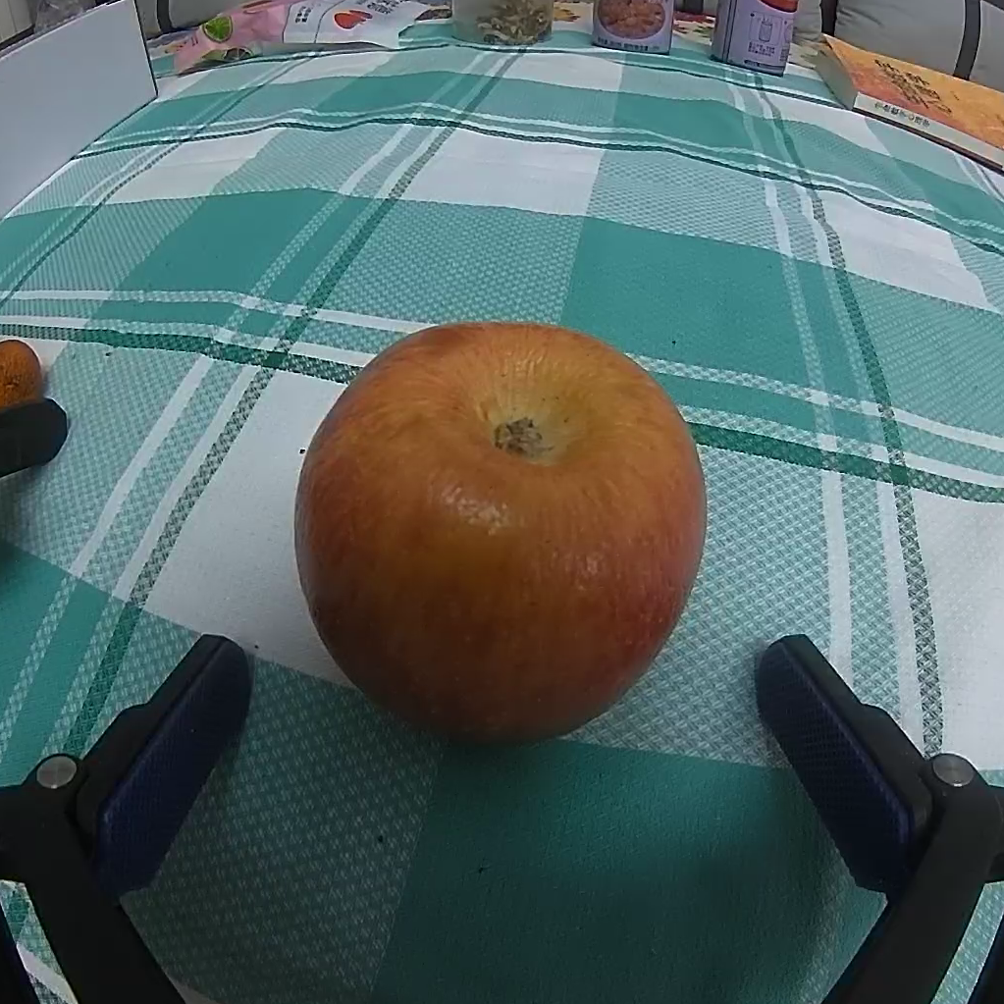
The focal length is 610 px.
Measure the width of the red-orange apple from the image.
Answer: 6 cm.
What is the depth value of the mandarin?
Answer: 14 cm.
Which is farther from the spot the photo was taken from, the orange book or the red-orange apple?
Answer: The orange book.
